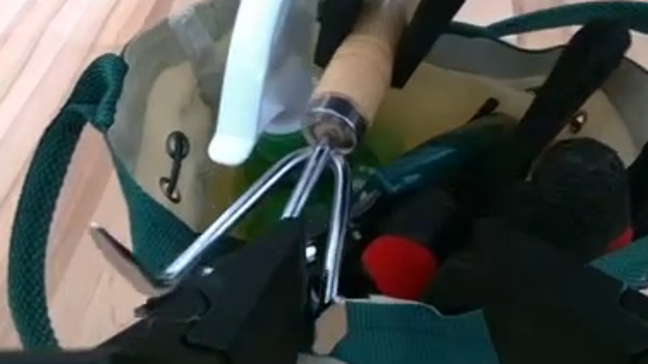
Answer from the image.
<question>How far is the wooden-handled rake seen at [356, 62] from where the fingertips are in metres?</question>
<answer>0.054</answer>
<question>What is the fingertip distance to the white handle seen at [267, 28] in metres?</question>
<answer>0.083</answer>
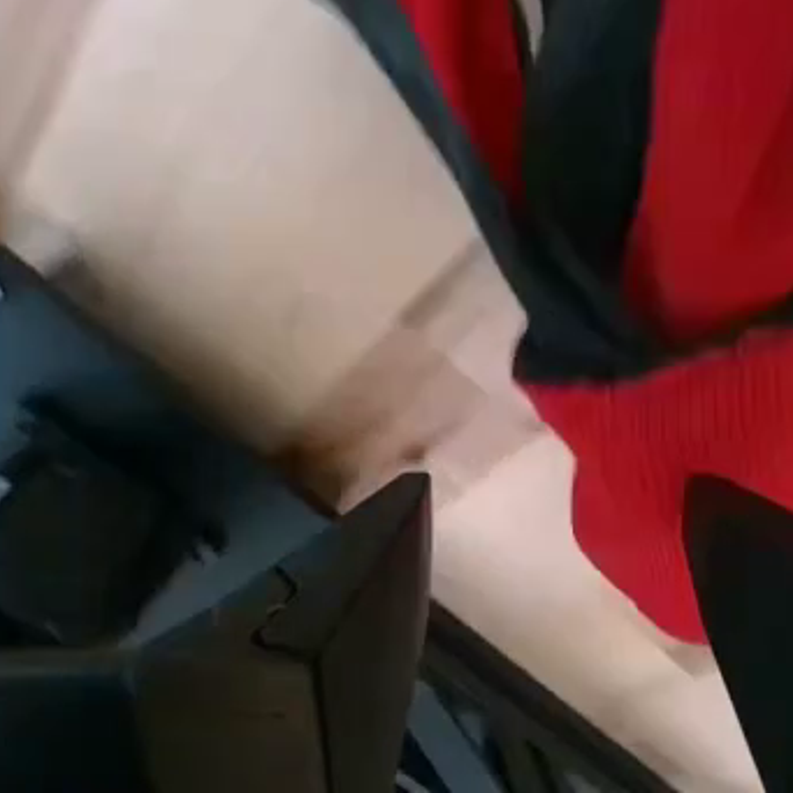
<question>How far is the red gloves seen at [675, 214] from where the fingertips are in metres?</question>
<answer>0.045</answer>
